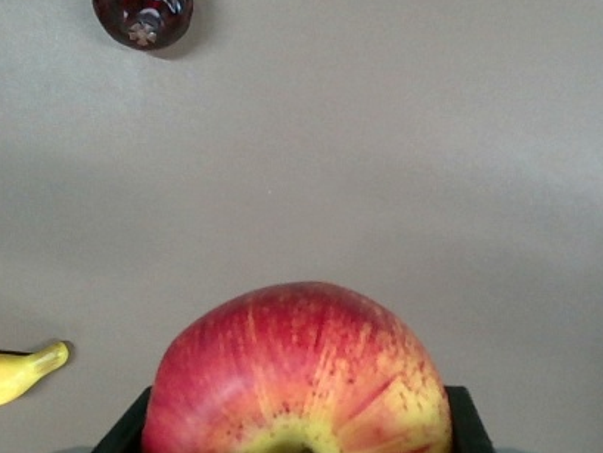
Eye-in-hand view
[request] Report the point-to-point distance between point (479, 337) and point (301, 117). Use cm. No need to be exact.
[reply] The straight-line distance between point (479, 337) and point (301, 117) is 22 cm.
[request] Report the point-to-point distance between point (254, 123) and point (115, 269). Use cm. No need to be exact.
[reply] The straight-line distance between point (254, 123) and point (115, 269) is 15 cm.
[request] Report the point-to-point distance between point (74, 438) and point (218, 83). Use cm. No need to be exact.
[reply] The straight-line distance between point (74, 438) and point (218, 83) is 30 cm.
